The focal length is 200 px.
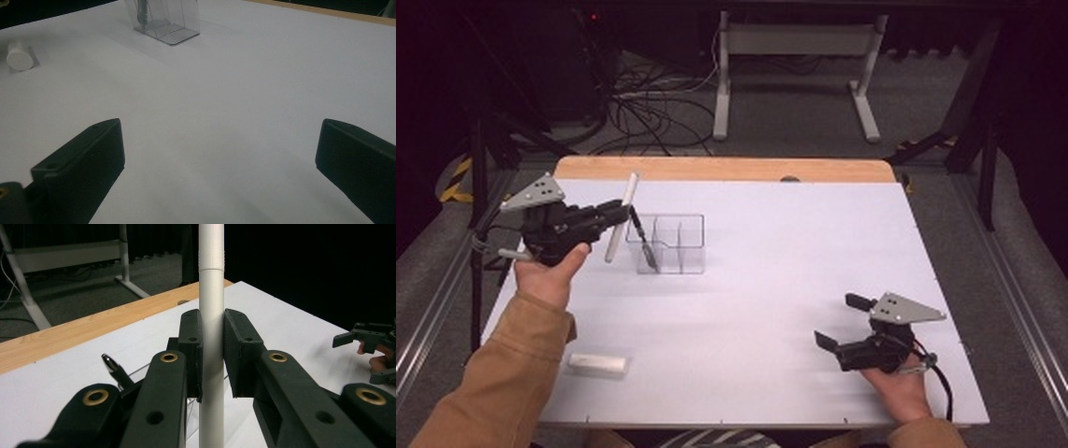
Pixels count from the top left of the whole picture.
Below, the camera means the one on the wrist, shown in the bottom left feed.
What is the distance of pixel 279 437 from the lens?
2.45 inches

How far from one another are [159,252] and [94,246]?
1.266 m

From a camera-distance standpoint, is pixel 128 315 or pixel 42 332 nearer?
pixel 42 332

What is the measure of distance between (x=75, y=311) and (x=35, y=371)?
4.460 feet

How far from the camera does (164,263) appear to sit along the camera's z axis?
252.0 cm

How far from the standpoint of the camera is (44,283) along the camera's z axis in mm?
1724

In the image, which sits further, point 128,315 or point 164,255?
point 164,255

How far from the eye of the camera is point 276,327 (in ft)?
1.652

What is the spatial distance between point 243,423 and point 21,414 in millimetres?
289

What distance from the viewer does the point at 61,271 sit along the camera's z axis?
1840 mm

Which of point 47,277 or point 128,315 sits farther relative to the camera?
point 47,277

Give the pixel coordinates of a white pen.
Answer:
[211, 318]

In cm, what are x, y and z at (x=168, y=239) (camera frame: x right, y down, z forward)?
(-37.5, -127.4, 266.5)

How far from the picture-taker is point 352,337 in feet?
1.248

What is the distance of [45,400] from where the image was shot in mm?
265

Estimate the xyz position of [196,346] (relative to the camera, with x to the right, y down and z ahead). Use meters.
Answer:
(0.000, 0.004, 0.081)

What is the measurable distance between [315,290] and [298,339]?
1.185 feet

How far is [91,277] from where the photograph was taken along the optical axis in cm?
191.9
